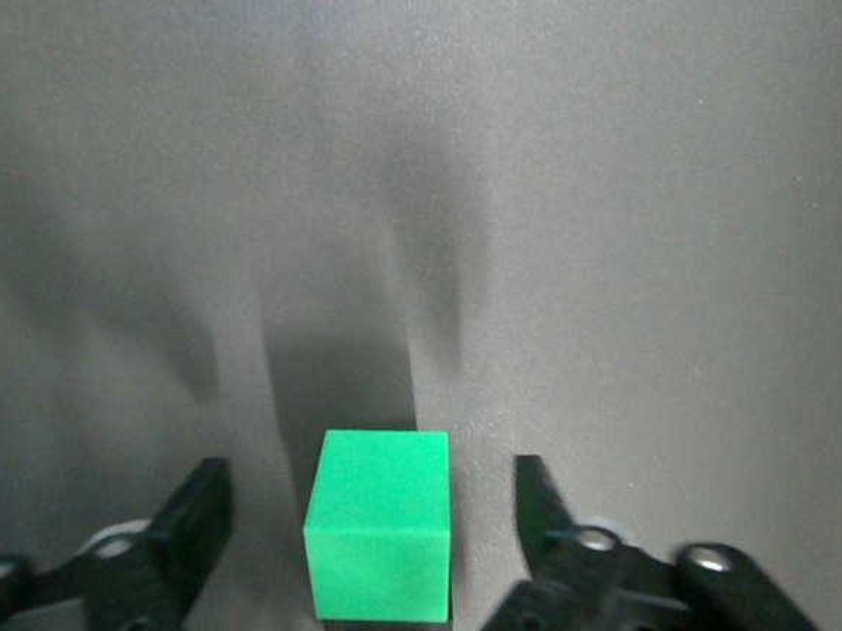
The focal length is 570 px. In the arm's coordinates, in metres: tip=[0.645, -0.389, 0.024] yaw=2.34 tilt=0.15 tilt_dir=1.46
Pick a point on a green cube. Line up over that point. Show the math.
Green cube: pixel (379, 522)
Going straight down, the gripper lands at: (373, 500)
Offset right in the picture ≈ 0.000 m
Offset up in the picture ≈ 0.018 m (measured in the arm's xy plane; from this camera angle, the point appears below the landing spot)
Picture right, in the arm's axes = (cos(yaw), sin(yaw)) = (cos(2.34), sin(2.34)) = (-0.696, 0.718)
Picture up, in the arm's axes = (-sin(yaw), cos(yaw)) = (-0.718, -0.696)
Move = offset right * picture right + offset up * picture up = 0.000 * (-0.696, 0.718) + 0.018 * (-0.718, -0.696) = (-0.013, -0.013) m
Target = tip + move = (0.645, -0.389) + (-0.013, -0.013) = (0.632, -0.402) m
Distance to move = sqrt((-0.013)^2 + (-0.013)^2) = 0.018 m
Lined up already (within 0.02 m)? 0.018 < 0.02, so yes
